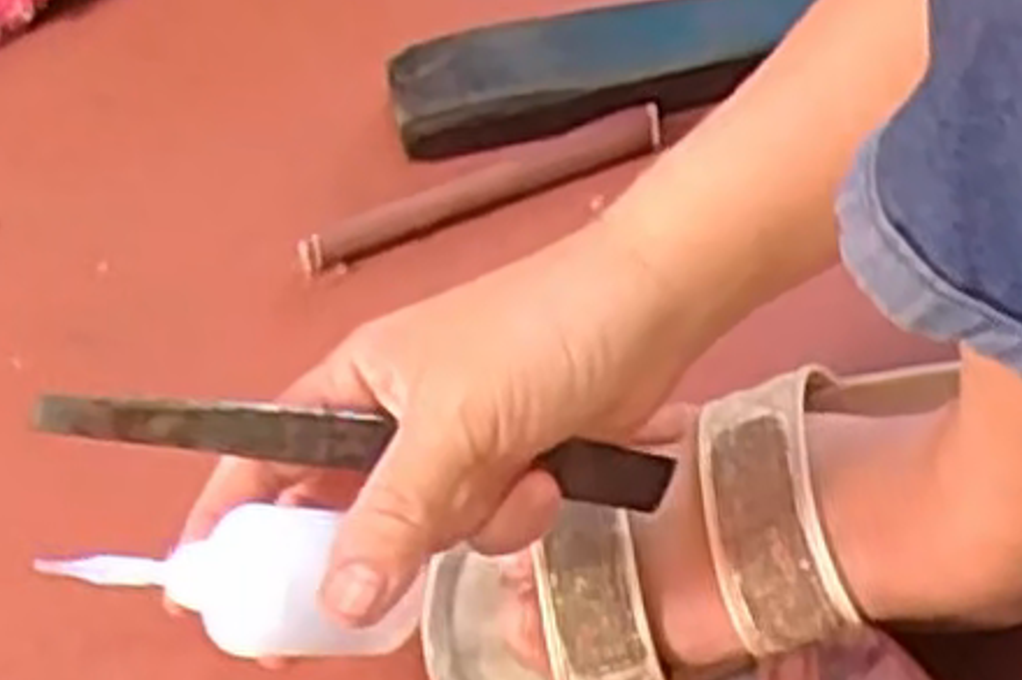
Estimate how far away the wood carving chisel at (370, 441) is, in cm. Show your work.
Endpoints: (39, 399), (668, 483)
True size: about 16.7 cm
Apparent size = sqrt((668 - 39)^2 + (483 - 399)^2) = 635 px
Focal length: about 1540 px
Depth = focal length * true size / apparent size = 1540 * 16.7 / 635 = 40.5 cm
